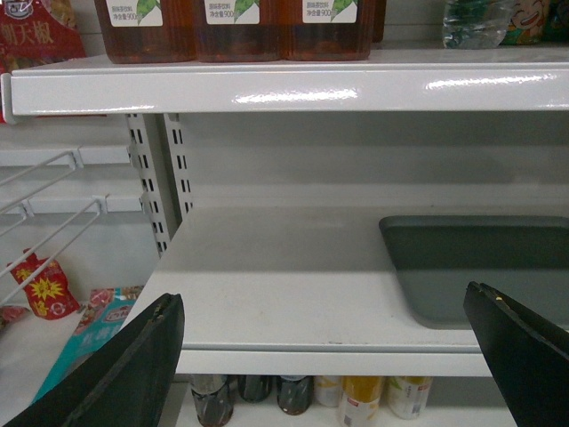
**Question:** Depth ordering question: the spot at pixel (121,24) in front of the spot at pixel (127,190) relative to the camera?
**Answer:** Yes

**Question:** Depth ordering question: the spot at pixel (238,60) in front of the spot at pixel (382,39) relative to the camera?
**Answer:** Yes

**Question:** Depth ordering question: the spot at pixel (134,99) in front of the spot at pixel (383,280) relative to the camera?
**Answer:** Yes

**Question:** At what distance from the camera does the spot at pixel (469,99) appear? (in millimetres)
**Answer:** 240 millimetres

